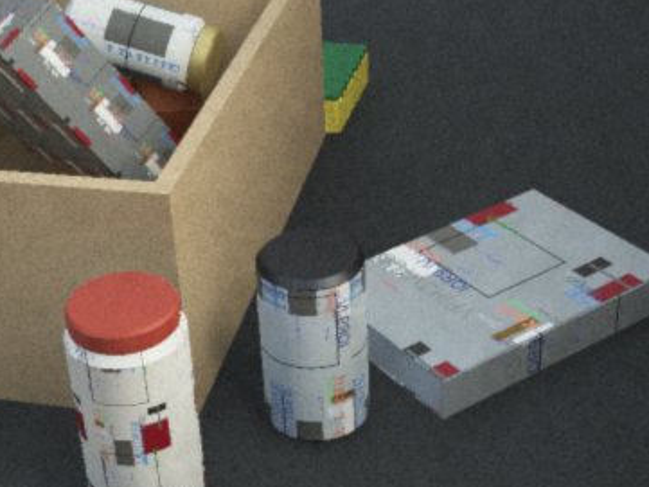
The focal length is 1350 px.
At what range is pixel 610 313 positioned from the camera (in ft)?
3.024

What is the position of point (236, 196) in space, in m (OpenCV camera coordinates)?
(-0.060, -0.032, 0.922)

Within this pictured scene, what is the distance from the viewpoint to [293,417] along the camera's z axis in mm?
837

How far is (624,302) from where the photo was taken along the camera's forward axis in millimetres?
926

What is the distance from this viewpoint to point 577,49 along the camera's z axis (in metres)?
1.325

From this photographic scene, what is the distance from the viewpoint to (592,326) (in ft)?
3.004

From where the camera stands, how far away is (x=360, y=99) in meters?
1.253

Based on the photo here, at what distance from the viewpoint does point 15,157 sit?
3.870 ft

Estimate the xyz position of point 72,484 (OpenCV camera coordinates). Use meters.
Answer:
(-0.154, 0.147, 0.823)

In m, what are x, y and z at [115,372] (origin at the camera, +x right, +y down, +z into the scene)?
(-0.112, 0.069, 0.721)

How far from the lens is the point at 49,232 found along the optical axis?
2.664 ft

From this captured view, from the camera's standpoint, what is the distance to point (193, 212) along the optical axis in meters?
0.828
